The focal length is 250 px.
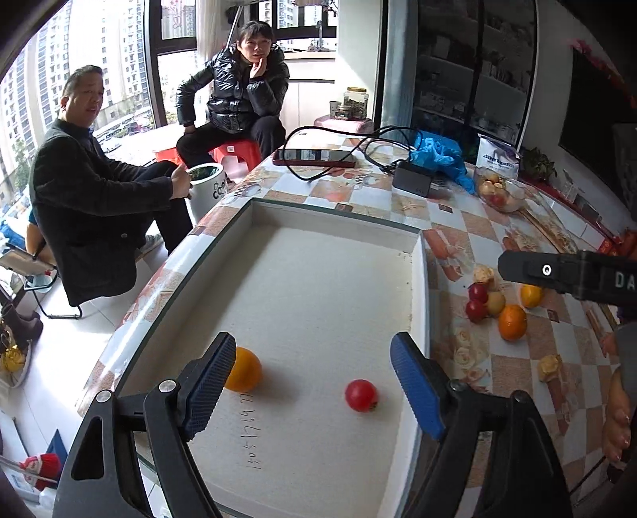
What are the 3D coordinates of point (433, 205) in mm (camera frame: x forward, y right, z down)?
(358, 200, -110)

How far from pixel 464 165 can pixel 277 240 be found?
1.500 ft

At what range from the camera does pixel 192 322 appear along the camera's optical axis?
0.205 meters

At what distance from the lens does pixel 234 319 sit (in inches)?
8.29

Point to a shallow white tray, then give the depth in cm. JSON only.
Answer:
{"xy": [318, 279], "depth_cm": 24.8}

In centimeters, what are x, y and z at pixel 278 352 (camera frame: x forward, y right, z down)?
(19.1, -2.7, 6.5)

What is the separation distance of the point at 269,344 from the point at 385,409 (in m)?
0.108

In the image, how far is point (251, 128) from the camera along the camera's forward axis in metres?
1.154

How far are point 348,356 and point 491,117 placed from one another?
6.787 feet

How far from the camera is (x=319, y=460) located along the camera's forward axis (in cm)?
13.3

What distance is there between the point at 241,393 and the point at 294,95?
183.8cm

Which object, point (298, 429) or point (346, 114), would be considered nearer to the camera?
point (298, 429)

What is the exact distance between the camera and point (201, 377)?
0.075 meters

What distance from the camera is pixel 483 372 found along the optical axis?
0.174 meters

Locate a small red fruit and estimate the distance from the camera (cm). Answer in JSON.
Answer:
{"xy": [361, 394], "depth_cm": 15.2}

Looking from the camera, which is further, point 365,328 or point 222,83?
point 222,83

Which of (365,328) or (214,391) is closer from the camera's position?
(214,391)

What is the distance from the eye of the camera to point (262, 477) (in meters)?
0.122

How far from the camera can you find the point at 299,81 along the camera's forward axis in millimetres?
1321
